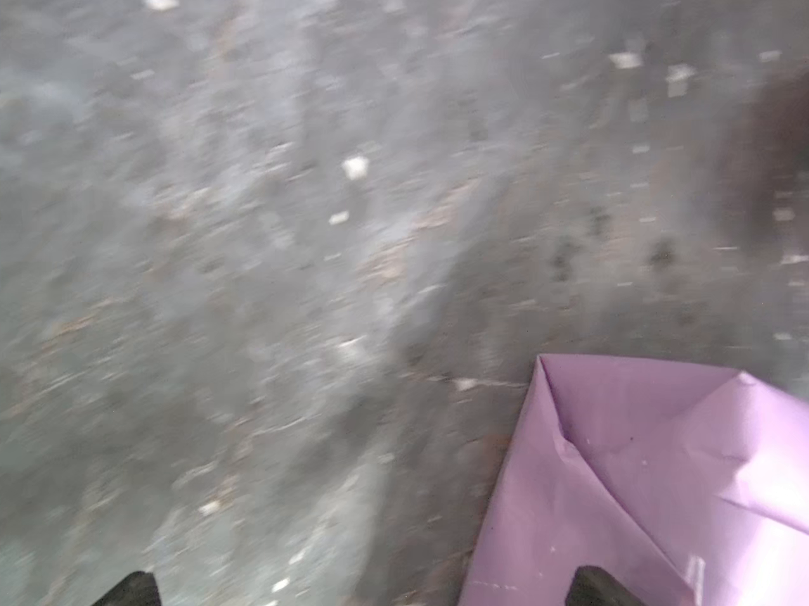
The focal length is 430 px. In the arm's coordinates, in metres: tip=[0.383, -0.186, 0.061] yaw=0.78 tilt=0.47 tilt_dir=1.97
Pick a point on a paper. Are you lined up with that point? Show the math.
Paper: at (745, 524)
Going straight down, the gripper lands at: (332, 515)
Error right in the picture ≈ 0.088 m
Error up in the picture ≈ 0.014 m (as if seen from straight overhead; perspective puts the point's pixel below the landing spot)
Picture right, in the arm's axes = (cos(yaw), sin(yaw)) = (cos(0.78), sin(0.78)) = (0.711, 0.703)
Picture up, in the arm's axes = (-sin(yaw), cos(yaw)) = (-0.703, 0.711)
Move = error right * picture right + error up * picture up = 0.088 * (0.711, 0.703) + 0.014 * (-0.703, 0.711) = (0.053, 0.072) m
Target = tip + move = (0.383, -0.186) + (0.053, 0.072) = (0.436, -0.114) m
Length of the move = sqrt(0.053^2 + 0.072^2) = 0.089 m
Lined up (within 0.02 m)? 0.089 >= 0.02, so no
